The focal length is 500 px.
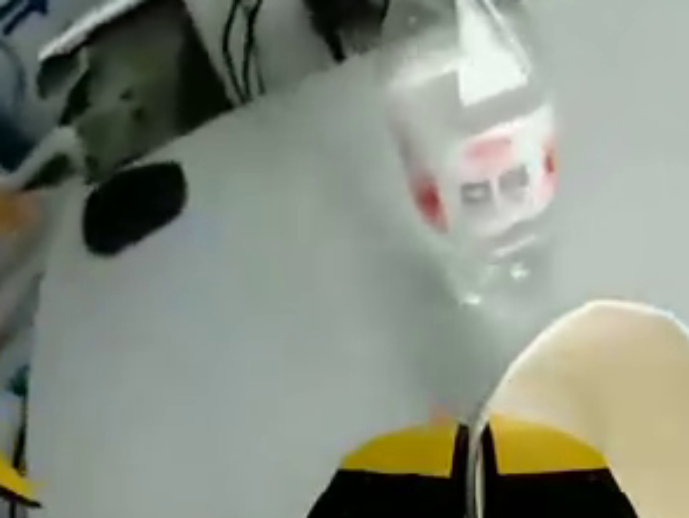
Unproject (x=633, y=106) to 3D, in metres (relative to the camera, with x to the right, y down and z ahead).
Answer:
(0.185, -0.097, 0.270)

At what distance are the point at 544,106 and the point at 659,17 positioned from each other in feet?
1.05

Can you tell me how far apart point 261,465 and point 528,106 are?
0.18 m

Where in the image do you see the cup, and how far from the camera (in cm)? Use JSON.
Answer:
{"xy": [633, 411], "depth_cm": 10.6}

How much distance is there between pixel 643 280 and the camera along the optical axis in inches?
7.89

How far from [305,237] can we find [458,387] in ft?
0.43

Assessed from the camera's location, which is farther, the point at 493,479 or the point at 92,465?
the point at 92,465

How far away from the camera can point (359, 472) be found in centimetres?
8.4

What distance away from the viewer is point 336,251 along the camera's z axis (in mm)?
276

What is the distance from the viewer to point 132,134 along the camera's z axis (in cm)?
223.1

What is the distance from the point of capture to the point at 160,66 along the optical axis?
2.46 meters

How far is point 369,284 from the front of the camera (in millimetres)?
254

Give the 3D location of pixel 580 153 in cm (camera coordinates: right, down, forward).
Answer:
(13.6, -6.1, 26.1)

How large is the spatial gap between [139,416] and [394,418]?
144 millimetres

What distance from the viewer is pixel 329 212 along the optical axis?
11.70 inches

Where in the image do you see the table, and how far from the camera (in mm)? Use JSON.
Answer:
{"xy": [270, 329], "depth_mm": 257}

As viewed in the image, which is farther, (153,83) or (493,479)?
(153,83)

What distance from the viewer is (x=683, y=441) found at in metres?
0.10

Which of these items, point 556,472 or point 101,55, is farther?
point 101,55
